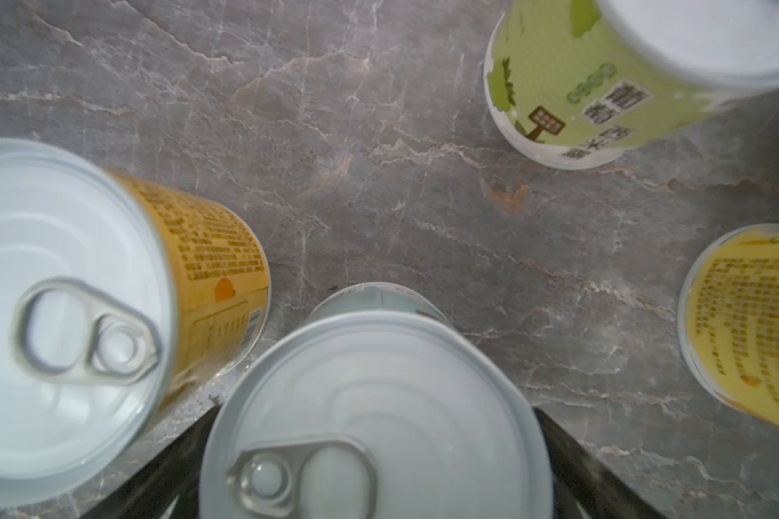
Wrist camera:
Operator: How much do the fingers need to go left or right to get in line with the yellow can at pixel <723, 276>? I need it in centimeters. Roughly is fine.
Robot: right 13
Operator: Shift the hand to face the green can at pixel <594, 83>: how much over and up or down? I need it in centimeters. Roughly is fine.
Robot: right 6, then up 9
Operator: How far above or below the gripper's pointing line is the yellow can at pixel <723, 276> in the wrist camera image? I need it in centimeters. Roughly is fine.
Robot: up 3
